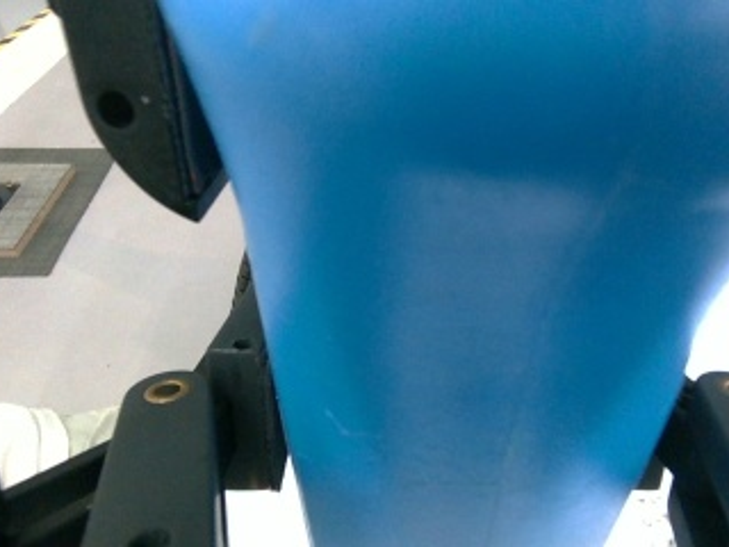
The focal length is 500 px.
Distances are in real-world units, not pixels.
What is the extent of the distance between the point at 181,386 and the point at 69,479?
1.8cm

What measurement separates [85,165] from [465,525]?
1.408 metres

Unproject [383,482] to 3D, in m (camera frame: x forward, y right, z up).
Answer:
(0.066, 0.003, -0.028)

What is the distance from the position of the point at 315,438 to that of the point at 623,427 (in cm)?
3.9

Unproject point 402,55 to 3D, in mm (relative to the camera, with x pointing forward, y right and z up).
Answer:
(36, 3, 16)

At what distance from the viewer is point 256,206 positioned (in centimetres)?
5.0

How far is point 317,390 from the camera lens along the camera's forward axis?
2.38 inches

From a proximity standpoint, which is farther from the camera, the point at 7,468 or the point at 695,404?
the point at 7,468

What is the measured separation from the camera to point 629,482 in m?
0.072

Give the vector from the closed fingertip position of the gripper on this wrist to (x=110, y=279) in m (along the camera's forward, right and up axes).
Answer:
(0.869, -0.510, -0.005)

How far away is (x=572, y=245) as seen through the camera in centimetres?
4.3

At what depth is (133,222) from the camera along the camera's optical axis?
1103 mm

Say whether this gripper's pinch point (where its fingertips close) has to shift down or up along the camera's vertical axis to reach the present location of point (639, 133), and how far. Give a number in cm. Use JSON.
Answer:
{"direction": "up", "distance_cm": 1.7}

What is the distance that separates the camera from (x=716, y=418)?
0.209ft

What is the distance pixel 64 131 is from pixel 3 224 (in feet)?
1.258

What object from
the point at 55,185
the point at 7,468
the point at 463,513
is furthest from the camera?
the point at 55,185

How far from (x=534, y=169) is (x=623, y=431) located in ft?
0.134

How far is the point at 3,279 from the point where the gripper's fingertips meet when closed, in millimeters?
1119

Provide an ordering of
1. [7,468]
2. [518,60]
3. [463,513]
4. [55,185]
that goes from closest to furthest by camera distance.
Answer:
[518,60]
[463,513]
[7,468]
[55,185]

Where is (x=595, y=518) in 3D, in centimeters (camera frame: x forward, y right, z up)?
(7.5, 3.5, -3.8)

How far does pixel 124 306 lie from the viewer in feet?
3.066

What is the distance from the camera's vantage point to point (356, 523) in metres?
0.074

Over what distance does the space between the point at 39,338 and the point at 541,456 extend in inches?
39.74

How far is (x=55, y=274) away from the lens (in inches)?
38.64

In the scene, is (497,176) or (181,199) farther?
(181,199)

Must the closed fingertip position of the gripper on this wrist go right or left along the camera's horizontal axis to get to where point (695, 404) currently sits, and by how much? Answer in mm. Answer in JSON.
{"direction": "right", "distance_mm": 36}

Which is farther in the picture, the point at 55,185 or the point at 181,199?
the point at 55,185
